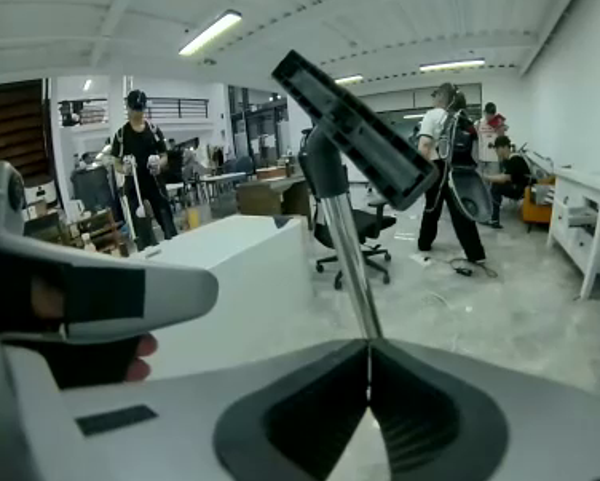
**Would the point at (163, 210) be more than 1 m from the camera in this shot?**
Yes

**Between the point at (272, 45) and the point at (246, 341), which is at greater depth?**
point at (272, 45)

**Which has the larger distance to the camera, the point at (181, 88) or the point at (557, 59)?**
point at (181, 88)

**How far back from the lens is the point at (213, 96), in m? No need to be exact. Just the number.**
5.1

